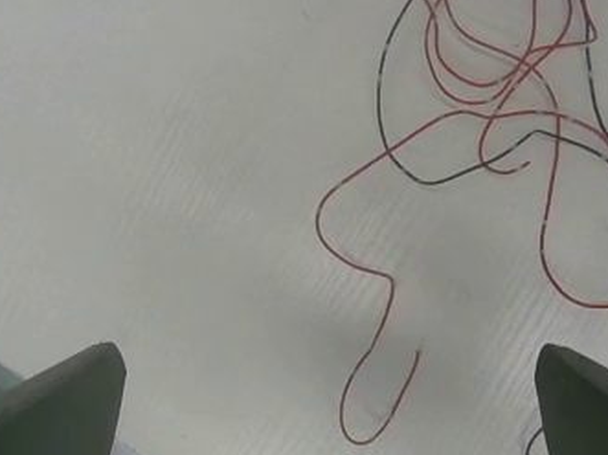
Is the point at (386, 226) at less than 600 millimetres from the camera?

yes

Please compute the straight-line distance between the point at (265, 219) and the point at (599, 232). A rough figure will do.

159 millimetres

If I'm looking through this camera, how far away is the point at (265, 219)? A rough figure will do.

353 millimetres

